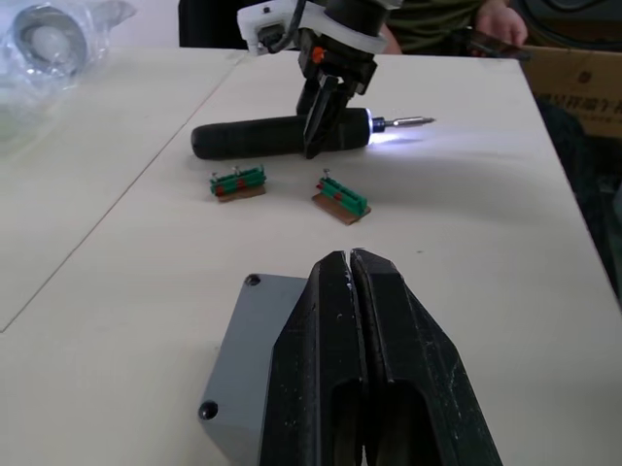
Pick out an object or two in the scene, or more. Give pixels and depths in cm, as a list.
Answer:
- lid [251,335]: 17.7 cm

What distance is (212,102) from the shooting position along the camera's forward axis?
0.457 metres

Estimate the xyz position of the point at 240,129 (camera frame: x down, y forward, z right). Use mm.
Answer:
(-96, 347, -67)

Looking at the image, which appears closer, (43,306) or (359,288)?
(359,288)

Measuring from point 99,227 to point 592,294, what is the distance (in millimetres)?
369

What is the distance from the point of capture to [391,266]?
0.079 m

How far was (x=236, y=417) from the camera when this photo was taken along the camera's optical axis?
15.1 centimetres

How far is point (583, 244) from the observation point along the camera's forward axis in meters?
0.284

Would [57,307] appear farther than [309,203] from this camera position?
No

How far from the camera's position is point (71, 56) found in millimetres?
498

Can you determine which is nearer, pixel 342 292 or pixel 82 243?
pixel 342 292

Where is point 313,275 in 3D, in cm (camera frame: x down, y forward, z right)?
(0.9, 8.0, 0.0)

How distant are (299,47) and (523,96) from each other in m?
0.299

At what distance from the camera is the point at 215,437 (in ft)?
0.520

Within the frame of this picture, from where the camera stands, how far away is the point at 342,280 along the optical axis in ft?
0.248

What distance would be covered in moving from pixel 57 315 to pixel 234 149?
19.4 cm

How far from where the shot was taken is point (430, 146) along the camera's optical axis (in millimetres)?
378

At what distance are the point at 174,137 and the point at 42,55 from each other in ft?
0.802
